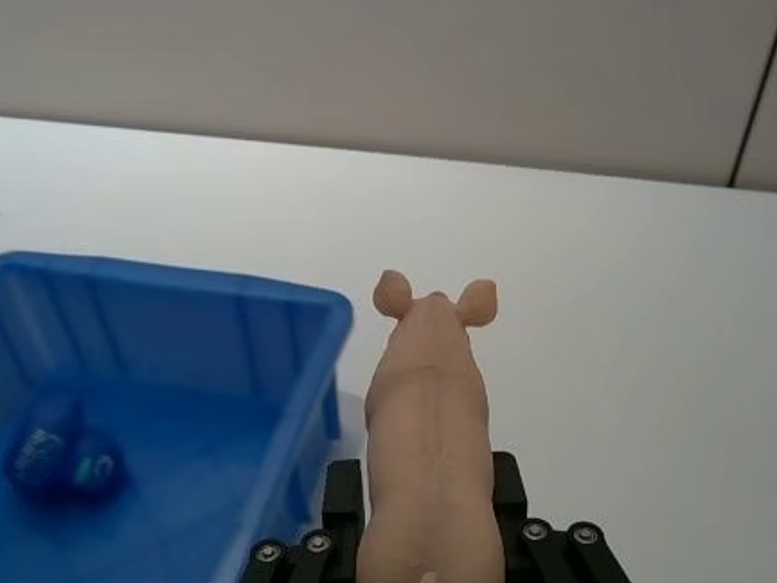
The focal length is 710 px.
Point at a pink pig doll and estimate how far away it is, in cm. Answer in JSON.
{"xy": [427, 407], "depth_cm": 15.6}
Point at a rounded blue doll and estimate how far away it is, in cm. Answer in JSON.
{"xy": [60, 452], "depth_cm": 28.8}
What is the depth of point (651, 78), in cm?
48.7
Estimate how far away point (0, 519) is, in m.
0.30
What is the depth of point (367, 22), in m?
0.51
